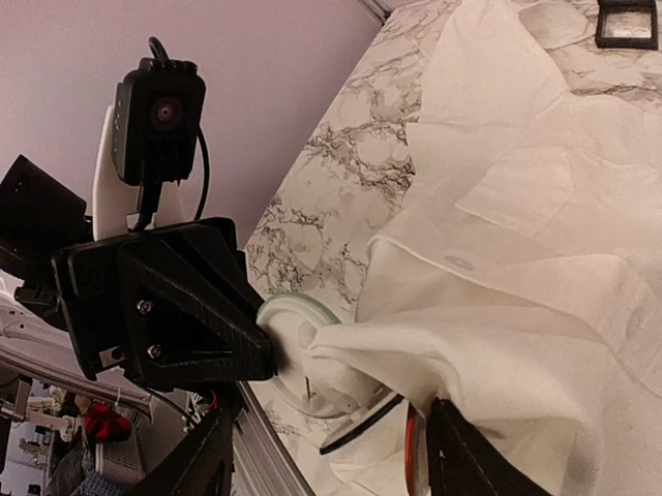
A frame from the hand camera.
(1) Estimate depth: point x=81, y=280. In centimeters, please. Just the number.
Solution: 12.5
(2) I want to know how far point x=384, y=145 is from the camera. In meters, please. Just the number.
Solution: 0.447
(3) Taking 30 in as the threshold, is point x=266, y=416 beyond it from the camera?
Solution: no
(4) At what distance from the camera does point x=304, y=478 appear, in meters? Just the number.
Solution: 0.307
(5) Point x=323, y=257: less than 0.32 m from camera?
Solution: no
